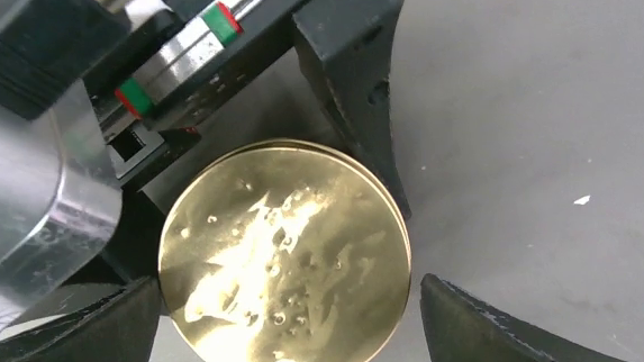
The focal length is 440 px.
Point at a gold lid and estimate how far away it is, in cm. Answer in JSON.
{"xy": [283, 269], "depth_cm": 13.8}
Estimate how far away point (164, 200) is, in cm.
21.0
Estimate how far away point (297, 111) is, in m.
0.196
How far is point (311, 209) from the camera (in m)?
0.134
